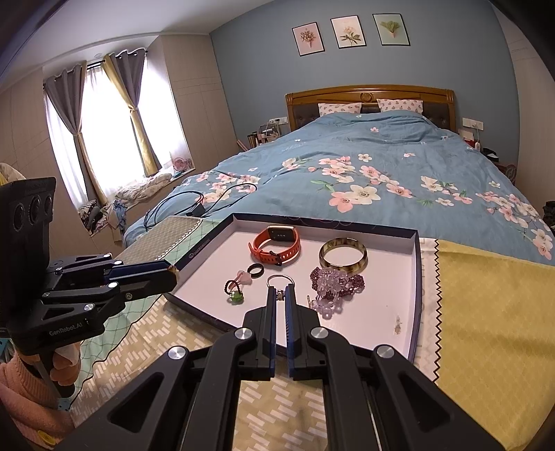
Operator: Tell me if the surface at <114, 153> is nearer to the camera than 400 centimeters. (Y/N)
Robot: Y
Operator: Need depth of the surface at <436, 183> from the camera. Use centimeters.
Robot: 59.3 centimeters
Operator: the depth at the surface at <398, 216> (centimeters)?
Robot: 43.2 centimeters
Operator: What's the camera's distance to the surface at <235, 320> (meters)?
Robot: 0.222 meters
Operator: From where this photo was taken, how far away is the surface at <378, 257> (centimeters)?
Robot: 25.2 centimeters
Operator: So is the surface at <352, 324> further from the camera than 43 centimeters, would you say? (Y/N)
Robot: N
